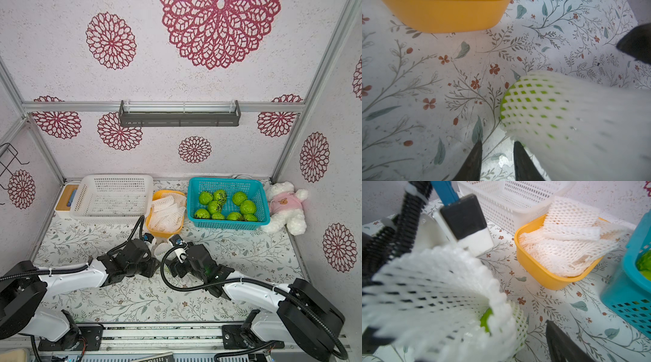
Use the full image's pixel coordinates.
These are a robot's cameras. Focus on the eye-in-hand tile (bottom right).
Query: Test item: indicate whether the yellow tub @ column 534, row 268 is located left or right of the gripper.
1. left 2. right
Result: 2.
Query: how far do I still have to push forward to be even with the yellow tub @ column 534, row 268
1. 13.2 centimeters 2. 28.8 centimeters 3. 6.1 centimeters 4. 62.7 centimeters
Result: 1.
